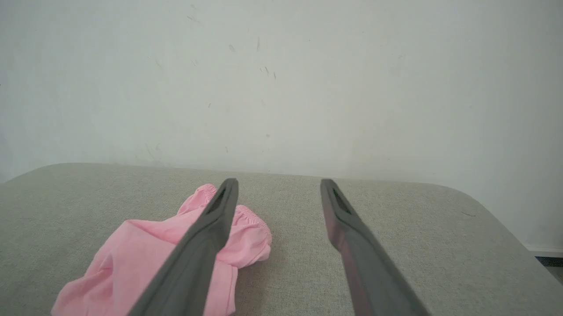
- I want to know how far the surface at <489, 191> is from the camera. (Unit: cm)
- It's about 54.8 centimetres away.
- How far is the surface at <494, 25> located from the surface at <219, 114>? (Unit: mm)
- 618 millimetres
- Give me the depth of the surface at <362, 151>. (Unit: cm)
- 55.7 centimetres.
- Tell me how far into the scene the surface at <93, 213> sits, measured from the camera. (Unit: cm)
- It's roughly 34.2 centimetres from the lens.
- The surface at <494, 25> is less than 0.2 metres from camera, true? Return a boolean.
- False
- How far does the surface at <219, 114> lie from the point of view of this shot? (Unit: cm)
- 57.8 centimetres.
